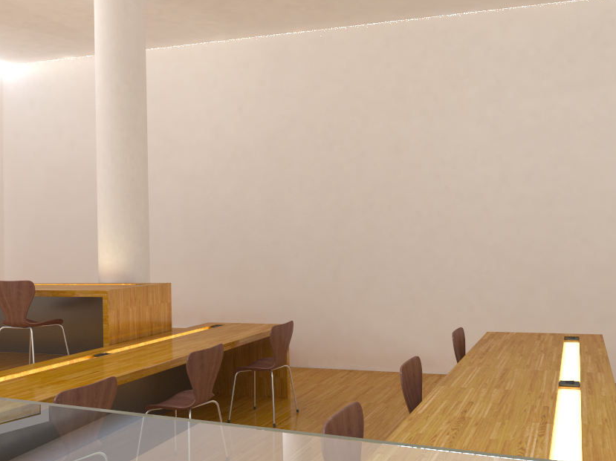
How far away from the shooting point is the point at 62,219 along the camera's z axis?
7977mm

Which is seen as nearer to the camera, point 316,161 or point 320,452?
point 320,452

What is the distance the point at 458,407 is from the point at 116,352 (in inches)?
102

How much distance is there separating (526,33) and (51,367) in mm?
4818

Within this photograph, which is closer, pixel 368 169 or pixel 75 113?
pixel 368 169

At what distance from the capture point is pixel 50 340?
18.7 ft

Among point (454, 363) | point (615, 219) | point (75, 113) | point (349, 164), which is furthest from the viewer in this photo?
point (75, 113)

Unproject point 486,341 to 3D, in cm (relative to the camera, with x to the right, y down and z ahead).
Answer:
(116, 72, 427)

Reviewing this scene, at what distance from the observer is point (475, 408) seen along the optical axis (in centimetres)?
258

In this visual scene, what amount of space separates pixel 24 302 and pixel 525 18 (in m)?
4.83

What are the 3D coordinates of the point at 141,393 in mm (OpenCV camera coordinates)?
(-1204, 1178, 4808)

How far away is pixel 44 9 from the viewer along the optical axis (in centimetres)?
631

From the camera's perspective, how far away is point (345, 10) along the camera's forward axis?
618 centimetres

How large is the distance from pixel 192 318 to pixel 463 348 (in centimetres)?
379

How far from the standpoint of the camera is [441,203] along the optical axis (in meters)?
6.24

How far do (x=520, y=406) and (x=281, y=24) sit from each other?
5.01 m

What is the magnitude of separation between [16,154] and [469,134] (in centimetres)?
555

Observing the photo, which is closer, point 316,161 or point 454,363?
point 454,363

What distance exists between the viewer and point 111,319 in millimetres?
4611

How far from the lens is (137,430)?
6.50ft

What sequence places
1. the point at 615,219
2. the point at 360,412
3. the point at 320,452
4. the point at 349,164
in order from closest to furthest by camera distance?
the point at 320,452 < the point at 360,412 < the point at 615,219 < the point at 349,164

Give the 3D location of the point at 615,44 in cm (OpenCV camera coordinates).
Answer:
(268, -162, 567)

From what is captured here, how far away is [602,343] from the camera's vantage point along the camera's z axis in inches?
159
